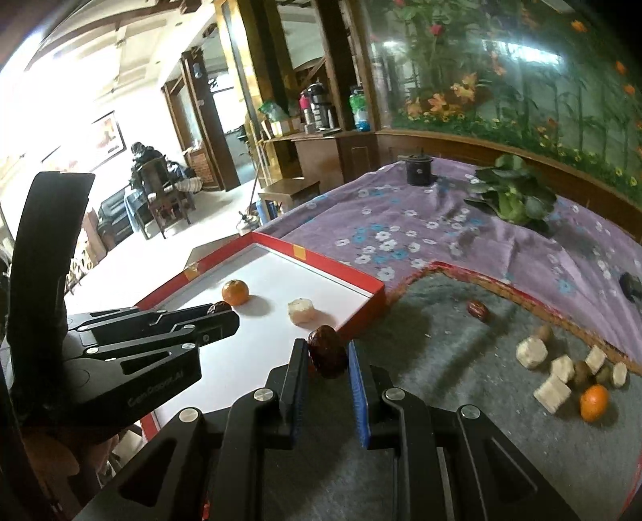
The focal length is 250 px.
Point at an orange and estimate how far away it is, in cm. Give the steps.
Pixel: (235, 291)
Edge pixels: (235, 279), (235, 305)
Size in the image = 305 - 279 = 26 px
Physical size ~ 3.0 cm
Depth = focal length * physical size / size in the image = 250 * 3.0 / 26 = 28.8 cm
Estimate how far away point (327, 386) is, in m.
0.20
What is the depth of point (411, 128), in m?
1.15
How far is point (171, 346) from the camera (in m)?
0.10
